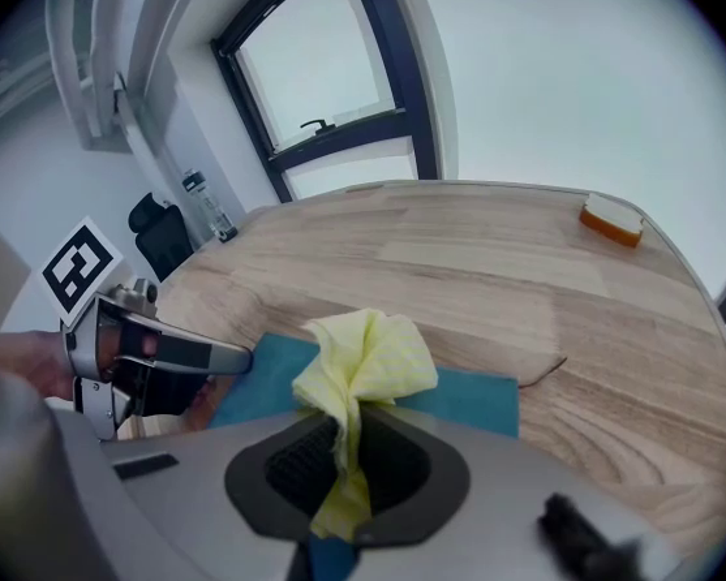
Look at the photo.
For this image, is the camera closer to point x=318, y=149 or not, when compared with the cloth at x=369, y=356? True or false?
False.
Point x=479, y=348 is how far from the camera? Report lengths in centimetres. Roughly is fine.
13
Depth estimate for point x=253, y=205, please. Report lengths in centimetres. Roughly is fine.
101
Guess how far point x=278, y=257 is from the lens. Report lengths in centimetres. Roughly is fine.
33
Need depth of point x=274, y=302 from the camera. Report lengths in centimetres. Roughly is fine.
23
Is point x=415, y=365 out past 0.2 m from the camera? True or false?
False.
